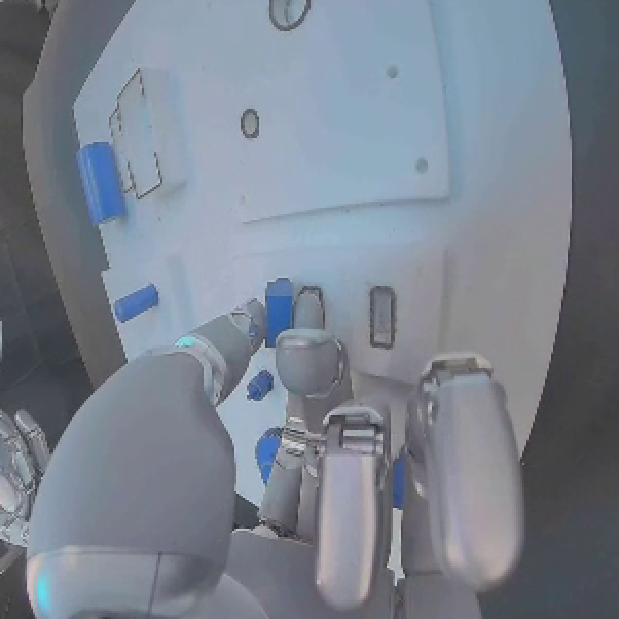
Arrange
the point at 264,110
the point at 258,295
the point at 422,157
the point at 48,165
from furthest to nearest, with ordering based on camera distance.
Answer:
the point at 48,165
the point at 258,295
the point at 264,110
the point at 422,157

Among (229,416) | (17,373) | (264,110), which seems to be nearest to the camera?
(264,110)

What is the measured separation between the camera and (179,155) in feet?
0.539

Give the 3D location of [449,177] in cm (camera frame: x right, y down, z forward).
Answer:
(5.4, -4.1, 10.0)

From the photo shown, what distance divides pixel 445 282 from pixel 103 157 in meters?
0.270

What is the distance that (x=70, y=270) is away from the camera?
14.75 inches

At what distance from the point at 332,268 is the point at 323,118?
5.5 centimetres

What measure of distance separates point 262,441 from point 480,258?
0.568 feet

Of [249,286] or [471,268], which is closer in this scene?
[471,268]

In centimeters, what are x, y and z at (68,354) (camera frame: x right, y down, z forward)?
(-97.2, 10.8, 84.1)

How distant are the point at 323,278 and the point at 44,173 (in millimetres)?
553

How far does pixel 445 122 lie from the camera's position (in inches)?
3.63

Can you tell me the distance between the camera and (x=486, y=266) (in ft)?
0.347

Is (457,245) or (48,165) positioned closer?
(457,245)

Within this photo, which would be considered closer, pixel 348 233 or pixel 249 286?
pixel 348 233

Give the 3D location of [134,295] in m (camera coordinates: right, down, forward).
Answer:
(-0.138, -0.014, 0.194)

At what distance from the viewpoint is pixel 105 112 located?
0.641 ft

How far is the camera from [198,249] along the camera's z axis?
0.607 feet

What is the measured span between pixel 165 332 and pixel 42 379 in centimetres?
103.8

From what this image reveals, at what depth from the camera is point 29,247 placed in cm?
65.2

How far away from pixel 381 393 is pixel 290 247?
0.256 feet

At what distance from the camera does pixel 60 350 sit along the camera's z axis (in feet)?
2.633

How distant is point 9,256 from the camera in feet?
1.901
